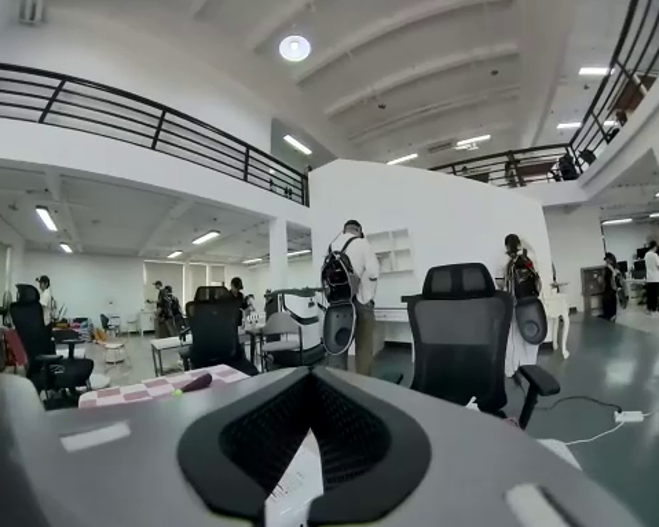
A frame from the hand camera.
[INFO] point x=183, y=296 z distance from camera: 524 centimetres
[INFO] est. distance point x=307, y=187 to point x=357, y=251: 336 centimetres
[INFO] point x=307, y=187 camera range: 478 centimetres
[INFO] point x=357, y=251 distance to camera: 198 centimetres
[INFO] point x=427, y=208 camera distance: 315 centimetres
